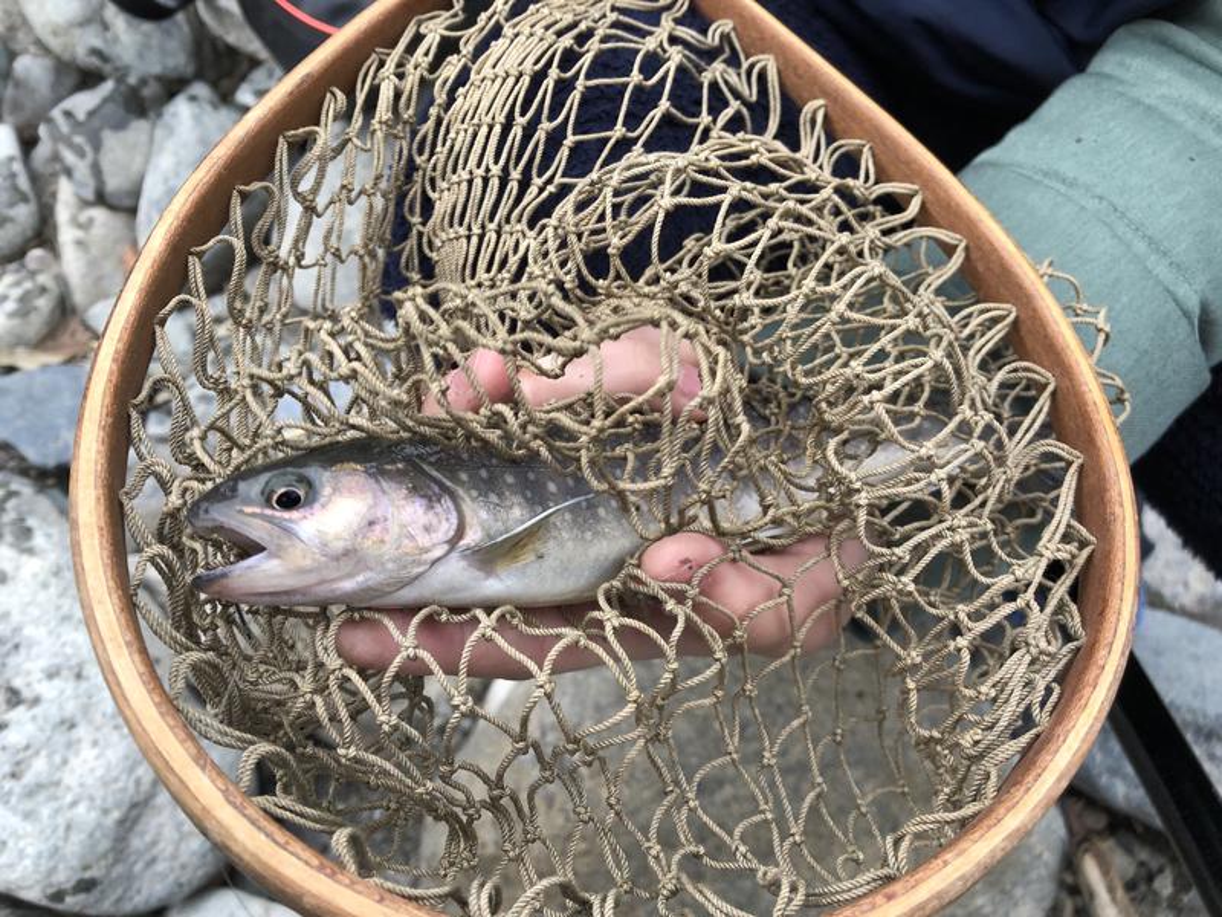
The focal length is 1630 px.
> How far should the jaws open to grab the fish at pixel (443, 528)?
1.7 in
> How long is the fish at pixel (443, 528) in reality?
8.5 in
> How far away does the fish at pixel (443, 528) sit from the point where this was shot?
18.3 in
